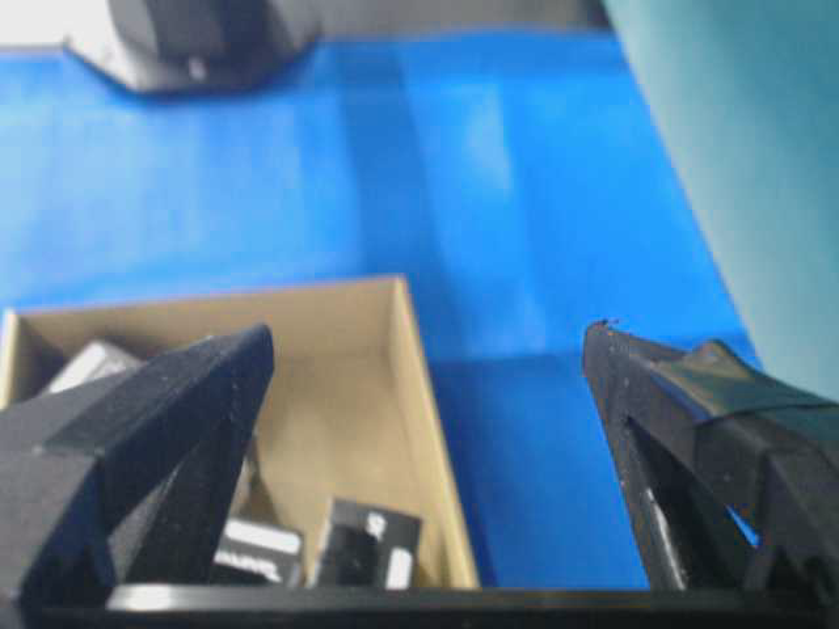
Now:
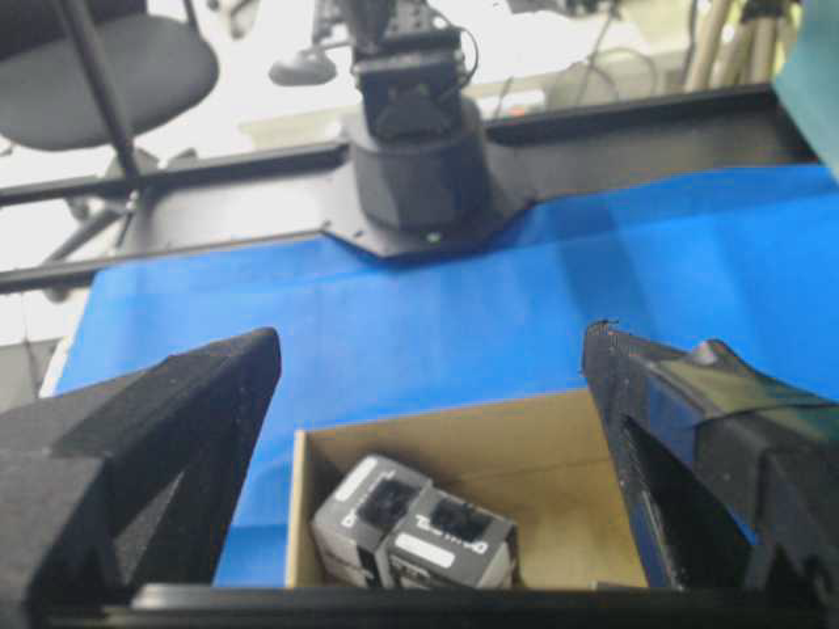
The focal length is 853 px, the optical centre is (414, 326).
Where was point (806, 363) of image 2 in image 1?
[572, 255]
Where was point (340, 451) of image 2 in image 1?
[61, 336]
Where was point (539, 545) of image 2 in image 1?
[284, 441]
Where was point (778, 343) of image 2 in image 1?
[548, 232]
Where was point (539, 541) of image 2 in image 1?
[284, 437]
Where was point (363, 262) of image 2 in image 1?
[112, 92]
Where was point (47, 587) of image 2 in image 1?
on the gripper
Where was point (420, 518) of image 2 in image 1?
hidden
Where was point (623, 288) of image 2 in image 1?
[402, 155]
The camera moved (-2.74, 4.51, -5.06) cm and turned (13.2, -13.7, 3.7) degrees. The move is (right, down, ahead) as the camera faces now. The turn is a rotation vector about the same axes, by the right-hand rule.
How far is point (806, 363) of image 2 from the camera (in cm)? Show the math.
In image 1: (572, 255)
Lens distortion: small
Corrected for the turn = (572, 255) rotated by (-13.2, 13.7, -3.7) degrees = (801, 438)
Disparity in y = 438 - 363 = 75 px
Pixels from centre = 438 - 326 = 112 px
Depth = (focal length × move down - pixels from centre × move ahead) / disparity = (853 × 4.51 - 112 × (-5.06)) / 75 = (3847.03 - (-566.72)) / 75 = 4413.75 / 75 = 58.9 cm
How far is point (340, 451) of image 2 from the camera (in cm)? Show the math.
In image 1: (61, 336)
Lens distortion: small
Corrected for the turn = (61, 336) rotated by (-13.2, 13.7, -3.7) degrees = (283, 546)
Disparity in y = 546 - 451 = 95 px
Pixels from centre = 546 - 326 = 220 px
Depth = (focal length × move down - pixels from centre × move ahead) / disparity = (853 × 4.51 - 220 × (-5.06)) / 95 = (3847.03 - (-1113.2)) / 95 = 4960.23 / 95 = 52.2 cm
